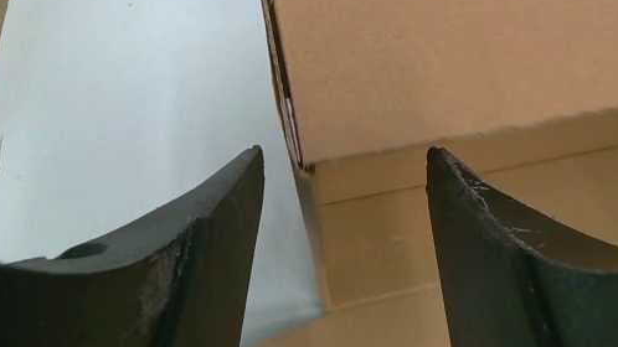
Relative to the hand, does the paper box at <516, 60> fall on the left or right?
With the gripper as reference, the paper box at <516, 60> sits to the right.
Along the approach vector, what's the offset from the TCP to the paper box at <516, 60>? Measure in centimeters.
Looking down the gripper's axis, the fingertips are behind the paper box at <516, 60> by 1.0 cm.
